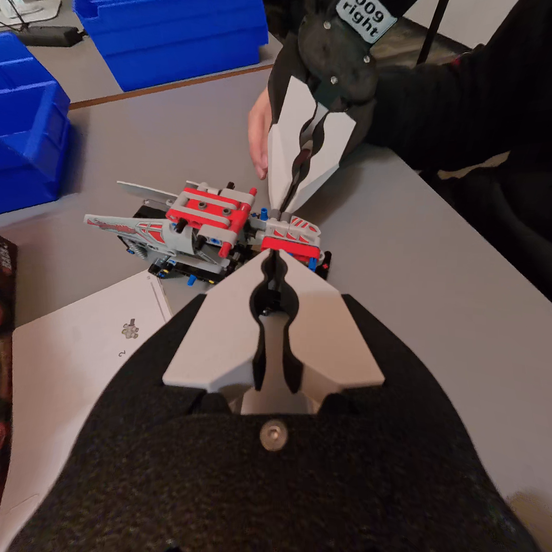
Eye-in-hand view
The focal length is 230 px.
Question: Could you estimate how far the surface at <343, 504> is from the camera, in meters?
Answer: Maybe 0.04m.

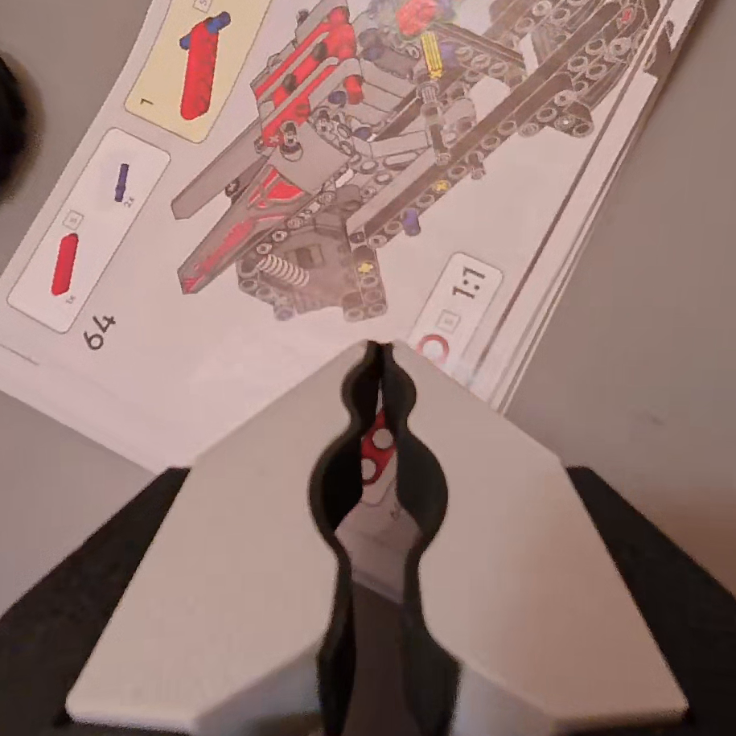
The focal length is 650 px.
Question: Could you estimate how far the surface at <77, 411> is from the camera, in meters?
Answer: Maybe 0.16m.

